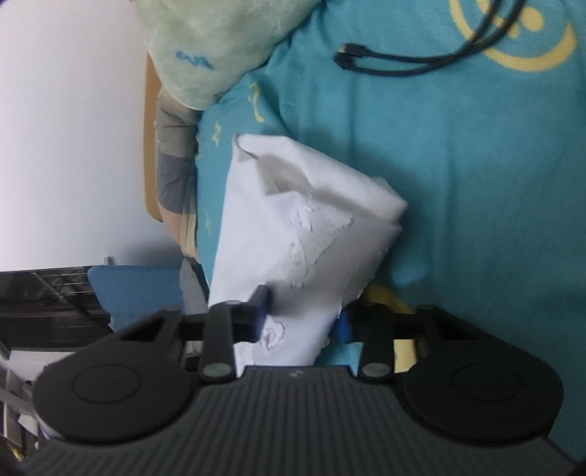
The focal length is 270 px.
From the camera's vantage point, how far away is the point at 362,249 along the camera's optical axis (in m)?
0.108

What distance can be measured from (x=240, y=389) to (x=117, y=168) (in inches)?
47.95

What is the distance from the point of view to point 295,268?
0.118 m

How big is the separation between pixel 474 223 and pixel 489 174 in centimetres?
2.1

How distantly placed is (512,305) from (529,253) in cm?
2.1

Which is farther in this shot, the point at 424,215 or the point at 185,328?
the point at 424,215

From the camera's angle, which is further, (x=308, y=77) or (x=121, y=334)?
(x=308, y=77)

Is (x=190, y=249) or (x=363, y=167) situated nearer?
(x=363, y=167)

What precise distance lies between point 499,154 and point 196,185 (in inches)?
28.18

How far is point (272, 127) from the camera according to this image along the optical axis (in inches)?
9.67

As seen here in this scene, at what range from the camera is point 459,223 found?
0.329 ft

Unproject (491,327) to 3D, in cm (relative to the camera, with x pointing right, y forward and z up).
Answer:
(7.7, 8.3, -4.0)

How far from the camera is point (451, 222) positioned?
10.4 cm

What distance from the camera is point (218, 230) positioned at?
1.555ft

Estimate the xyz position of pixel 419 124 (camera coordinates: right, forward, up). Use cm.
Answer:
(6.2, 12.2, 5.3)

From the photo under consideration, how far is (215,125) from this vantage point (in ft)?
1.500

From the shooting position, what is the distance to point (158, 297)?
1163mm

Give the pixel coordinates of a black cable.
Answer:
[403, 62]
